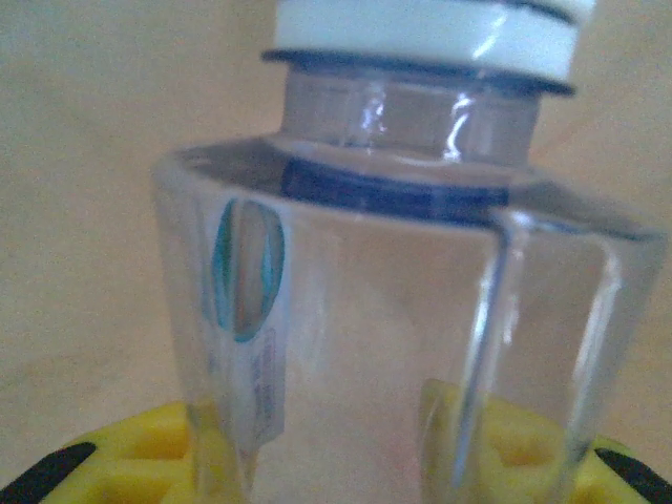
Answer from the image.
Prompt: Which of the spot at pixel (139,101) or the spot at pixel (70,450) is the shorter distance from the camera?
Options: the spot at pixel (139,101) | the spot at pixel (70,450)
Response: the spot at pixel (70,450)

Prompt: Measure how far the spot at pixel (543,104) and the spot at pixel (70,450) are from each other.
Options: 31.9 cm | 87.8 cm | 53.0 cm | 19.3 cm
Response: 31.9 cm

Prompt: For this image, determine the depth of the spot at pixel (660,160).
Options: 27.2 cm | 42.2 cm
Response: 27.2 cm

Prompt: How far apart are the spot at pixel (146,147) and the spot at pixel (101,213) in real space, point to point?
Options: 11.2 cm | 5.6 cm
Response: 5.6 cm

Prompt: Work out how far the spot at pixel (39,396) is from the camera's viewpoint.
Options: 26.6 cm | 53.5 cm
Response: 26.6 cm

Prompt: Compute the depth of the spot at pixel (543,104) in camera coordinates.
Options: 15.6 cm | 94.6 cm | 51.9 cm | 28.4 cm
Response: 28.4 cm

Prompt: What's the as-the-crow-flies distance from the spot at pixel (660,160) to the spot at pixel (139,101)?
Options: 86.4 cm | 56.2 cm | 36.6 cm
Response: 36.6 cm

